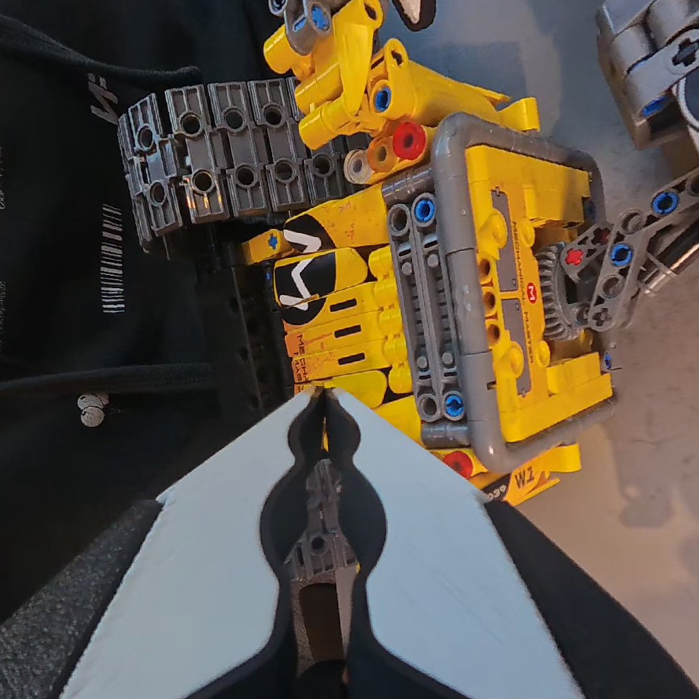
- From the spot at (x=649, y=154), how far is the spot at (x=336, y=164) in cm?
- The distance from the spot at (x=649, y=154) to the spot at (x=336, y=164) is 10.5 cm.
- Estimate the distance between the camera and the spot at (x=551, y=444). I need it in cm.
- The spot at (x=551, y=444) is at a depth of 15.5 cm.
- Could you tell me how far apart the spot at (x=416, y=483) and the spot at (x=45, y=545) really are in cm?
- The direct distance between the spot at (x=416, y=483) and the spot at (x=45, y=545) works out to 19.2 cm.
- how far away is the spot at (x=649, y=154) from the camera in this shot
I need it in cm.
- From where the picture was taken, the spot at (x=649, y=154) is about 20.2 cm away.
